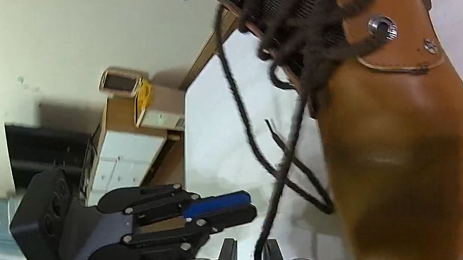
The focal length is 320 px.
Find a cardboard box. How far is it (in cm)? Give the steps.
Pixel: (159, 108)
Edges: (158, 128), (161, 86)
Apparent size = √((161 - 158)² + (128 - 86)²) = 42 px
Real size ≈ 29.8 cm
Depth = focal length · real size / apparent size = 320 · 29.8 / 42 = 227.0 cm
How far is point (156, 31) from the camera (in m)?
1.901
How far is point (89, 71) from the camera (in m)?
2.016
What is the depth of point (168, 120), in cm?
218.6
